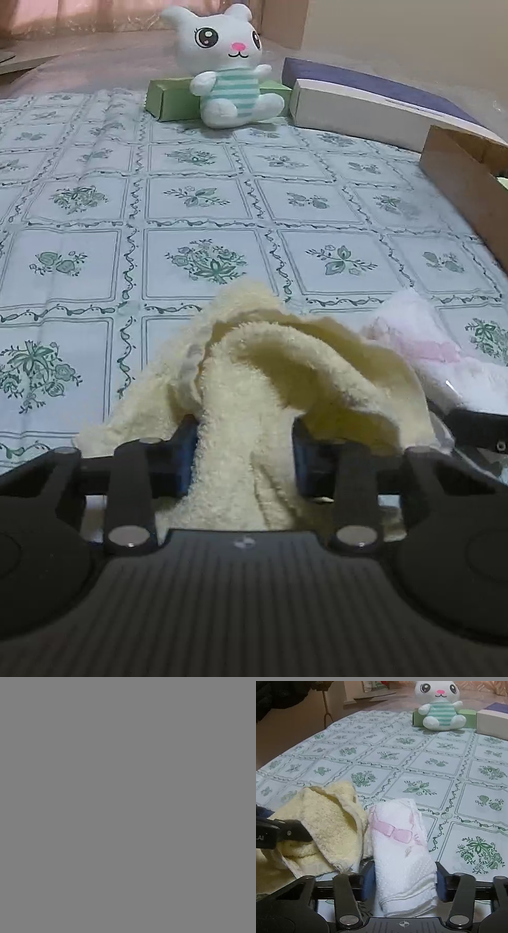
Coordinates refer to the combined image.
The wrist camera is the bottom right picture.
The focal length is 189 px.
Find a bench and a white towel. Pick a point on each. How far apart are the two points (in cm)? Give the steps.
Bench: at (429, 765), depth ~ 31.5 cm
White towel: at (403, 848), depth ~ 13.9 cm
Difference across the image ~ 12.5 cm
Depth difference = 31.5 - 13.9 = 17.6 cm
Straight-line distance = sqrt(difference across the image**2 + depth difference**2) = sqrt(12.5**2 + 17.6**2) = 21.6 cm
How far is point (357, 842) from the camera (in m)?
0.177
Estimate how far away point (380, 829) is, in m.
0.154
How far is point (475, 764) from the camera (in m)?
0.311
